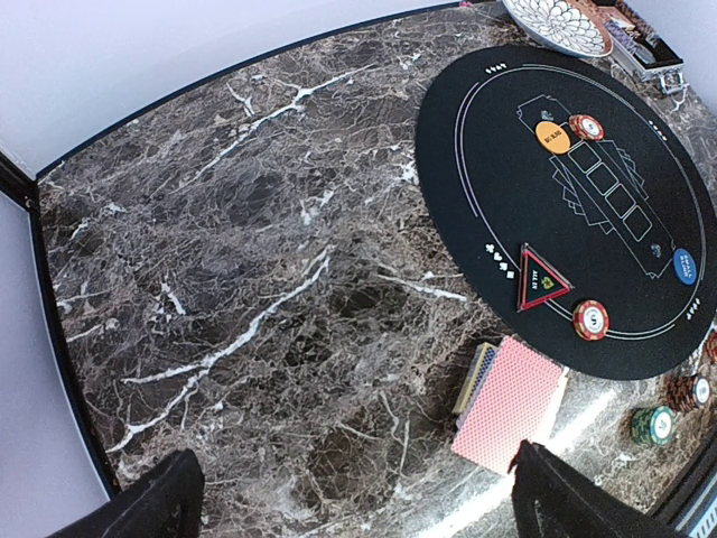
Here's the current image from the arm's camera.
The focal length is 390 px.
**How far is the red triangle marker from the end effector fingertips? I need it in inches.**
approx. 12.4 in

